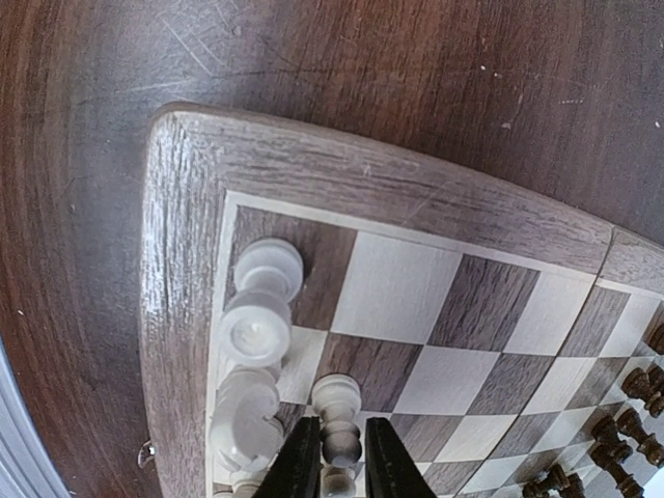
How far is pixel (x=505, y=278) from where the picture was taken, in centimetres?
9.5 centimetres
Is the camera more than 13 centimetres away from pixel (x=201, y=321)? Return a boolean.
false
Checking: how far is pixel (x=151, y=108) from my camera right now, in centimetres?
9.2 centimetres
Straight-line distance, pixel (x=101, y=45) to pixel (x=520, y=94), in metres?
0.139 metres
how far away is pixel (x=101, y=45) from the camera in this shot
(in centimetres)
8.2 centimetres
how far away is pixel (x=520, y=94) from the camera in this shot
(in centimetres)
10.0 centimetres
